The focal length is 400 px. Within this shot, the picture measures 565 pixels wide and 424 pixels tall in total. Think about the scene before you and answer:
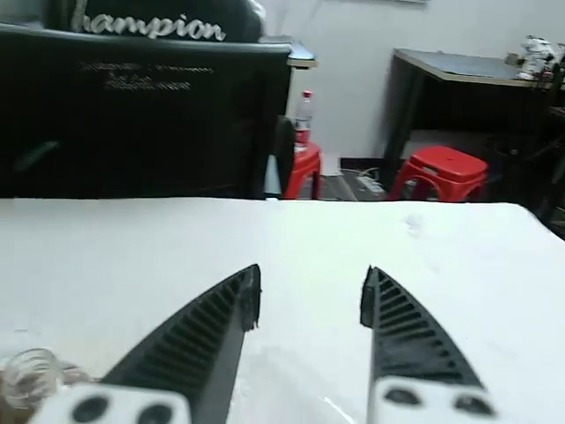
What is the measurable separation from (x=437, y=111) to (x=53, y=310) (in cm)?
192.4

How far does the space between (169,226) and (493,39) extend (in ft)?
6.576

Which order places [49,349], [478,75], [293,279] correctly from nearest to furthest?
[49,349]
[293,279]
[478,75]

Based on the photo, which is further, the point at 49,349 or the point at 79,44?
the point at 79,44

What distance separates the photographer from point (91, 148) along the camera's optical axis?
0.542 meters

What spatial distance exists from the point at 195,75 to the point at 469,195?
4.373 feet

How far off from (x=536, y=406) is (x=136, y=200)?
0.433 m

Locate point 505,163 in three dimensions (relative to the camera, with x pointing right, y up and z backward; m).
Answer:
(1.015, 0.229, -1.894)

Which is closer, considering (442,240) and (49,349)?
(49,349)

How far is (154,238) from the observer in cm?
41.2

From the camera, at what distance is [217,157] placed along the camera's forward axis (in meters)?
0.607

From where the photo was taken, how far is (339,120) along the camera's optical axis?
2.029 meters

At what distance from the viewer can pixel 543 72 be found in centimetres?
159.4

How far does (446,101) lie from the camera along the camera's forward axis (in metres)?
1.893

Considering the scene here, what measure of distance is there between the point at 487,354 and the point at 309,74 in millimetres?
1723

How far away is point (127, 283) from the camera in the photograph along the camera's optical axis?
13.92 inches

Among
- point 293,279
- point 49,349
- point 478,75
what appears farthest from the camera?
point 478,75

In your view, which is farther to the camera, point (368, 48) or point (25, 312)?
point (368, 48)

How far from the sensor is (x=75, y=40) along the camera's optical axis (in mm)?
409

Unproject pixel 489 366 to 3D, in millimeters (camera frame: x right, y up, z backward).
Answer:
(160, -124, -322)

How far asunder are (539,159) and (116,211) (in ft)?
6.339

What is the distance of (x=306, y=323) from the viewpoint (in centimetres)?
33.9

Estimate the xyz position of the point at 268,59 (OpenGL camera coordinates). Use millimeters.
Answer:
(-26, 178, -465)
